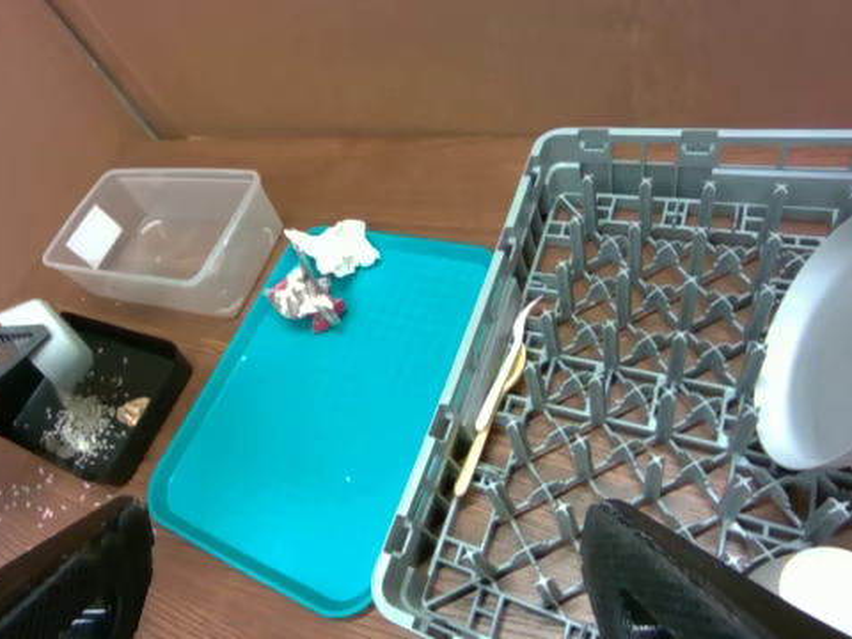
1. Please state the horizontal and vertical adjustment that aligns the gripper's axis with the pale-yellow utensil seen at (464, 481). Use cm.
right 8.3cm / down 26.6cm
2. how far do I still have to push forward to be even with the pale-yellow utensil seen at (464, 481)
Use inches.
12.8in
